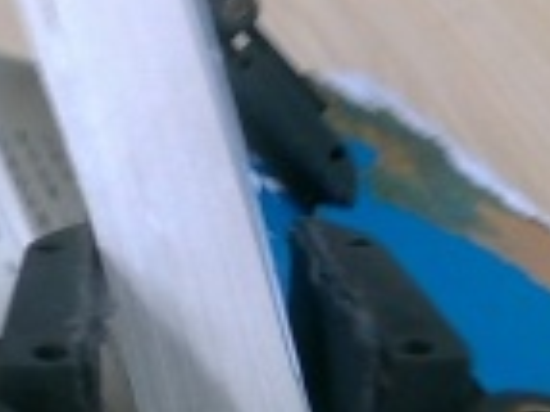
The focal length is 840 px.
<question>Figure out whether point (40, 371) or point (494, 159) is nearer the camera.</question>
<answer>Looks like point (40, 371).</answer>
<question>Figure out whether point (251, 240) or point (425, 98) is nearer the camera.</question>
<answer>Looks like point (251, 240).</answer>
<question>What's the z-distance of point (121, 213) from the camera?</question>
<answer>I'd say 3.8 inches.</answer>
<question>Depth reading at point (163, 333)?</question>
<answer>Estimated at 3.7 inches.</answer>
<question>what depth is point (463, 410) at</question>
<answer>Point (463, 410) sits about 3.1 inches away.</answer>
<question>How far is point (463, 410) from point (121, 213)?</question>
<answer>Best guess: 1.7 inches.</answer>
